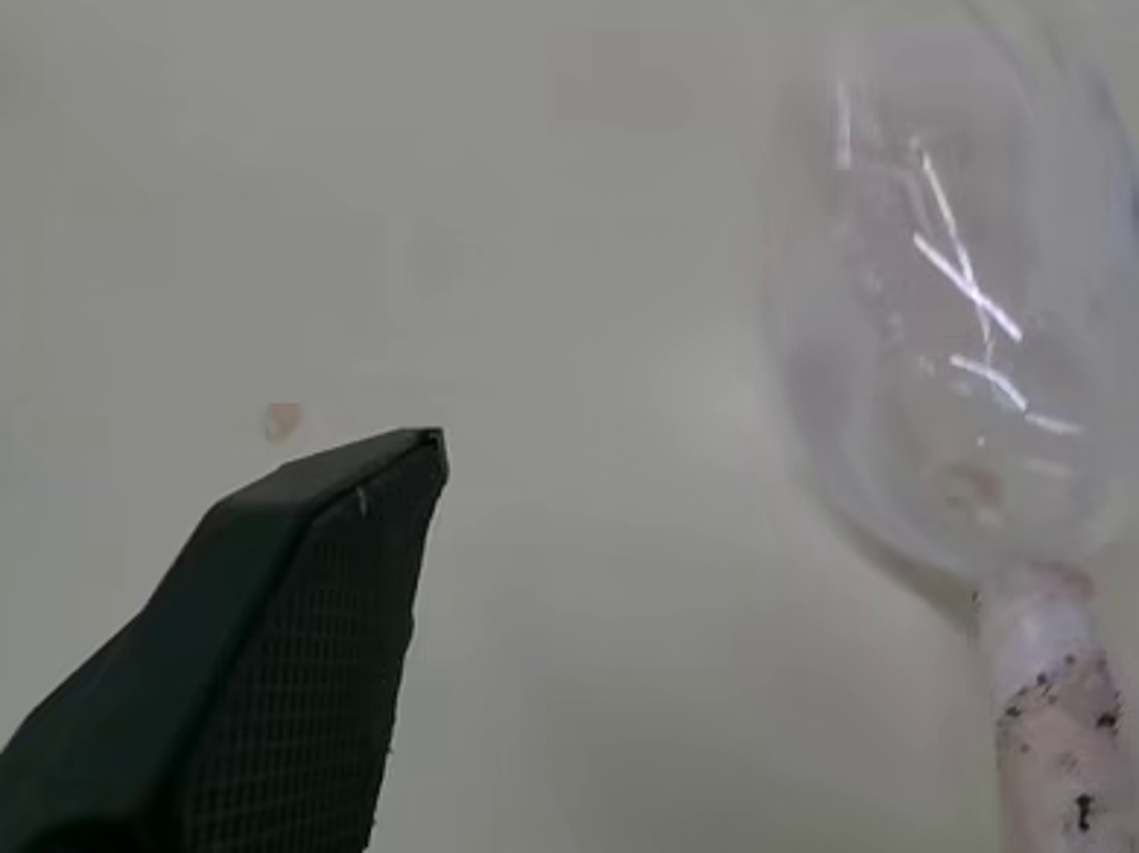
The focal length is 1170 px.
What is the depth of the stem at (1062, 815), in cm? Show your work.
True size ≈ 1.5 cm
Opposite edges: (1002, 826), (1132, 804)
Size in the image = √((1132 − 1002)² + (826 − 804)²) = 132 px
Distance = focal length × true size / size in the image = 1170 × 1.5 / 132 = 13.3 cm
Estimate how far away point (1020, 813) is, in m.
0.137
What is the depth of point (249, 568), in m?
0.070
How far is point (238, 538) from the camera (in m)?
0.073
